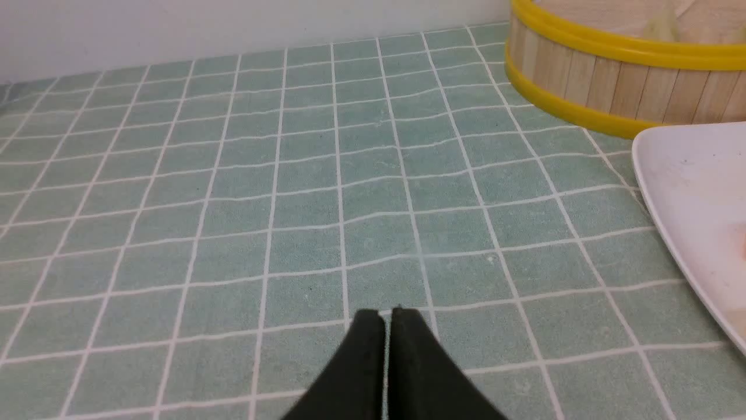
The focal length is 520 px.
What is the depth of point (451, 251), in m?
0.32
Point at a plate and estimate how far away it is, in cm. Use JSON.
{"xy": [688, 156], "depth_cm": 34.6}
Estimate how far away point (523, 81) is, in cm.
43.8
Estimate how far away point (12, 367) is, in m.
0.28
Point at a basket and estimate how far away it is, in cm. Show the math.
Position in the image: (620, 83)
Edges: (613, 135), (633, 37)
Apparent size = √((633 − 613)² + (135 − 37)²) = 100 px
Actual size ≈ 7.1 cm
Depth = focal length × actual size ÷ apparent size = 520 × 7.1 ÷ 100 = 36.9 cm
